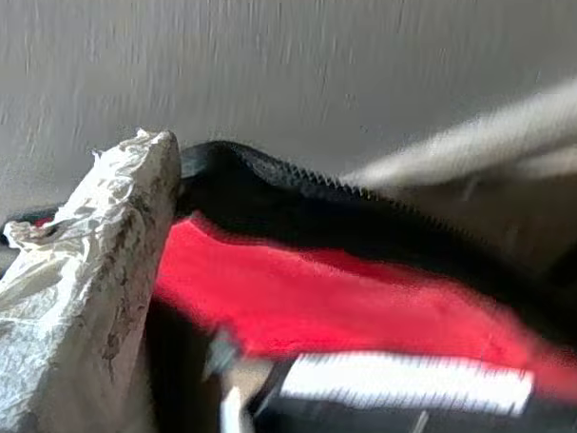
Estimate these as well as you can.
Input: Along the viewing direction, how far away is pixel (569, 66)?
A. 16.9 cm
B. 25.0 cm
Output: B.
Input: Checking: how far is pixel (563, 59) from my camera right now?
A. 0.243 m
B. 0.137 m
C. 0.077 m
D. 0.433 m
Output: A.
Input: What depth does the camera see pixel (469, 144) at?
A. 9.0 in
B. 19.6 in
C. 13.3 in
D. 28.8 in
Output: C.
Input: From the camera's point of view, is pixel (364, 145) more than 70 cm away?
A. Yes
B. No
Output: B.
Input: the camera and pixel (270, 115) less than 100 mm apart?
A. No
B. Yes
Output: A.
